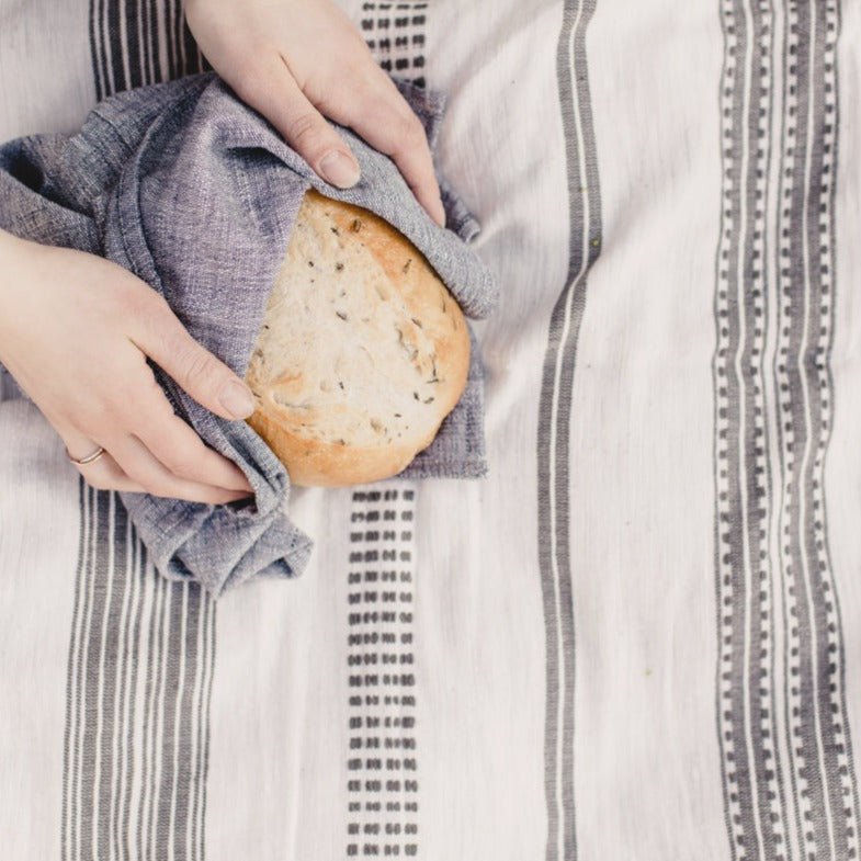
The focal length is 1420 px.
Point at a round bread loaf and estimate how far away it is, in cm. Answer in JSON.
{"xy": [353, 349], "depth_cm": 64.1}
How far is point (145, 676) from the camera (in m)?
0.708
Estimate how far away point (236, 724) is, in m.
0.710
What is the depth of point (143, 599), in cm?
71.4
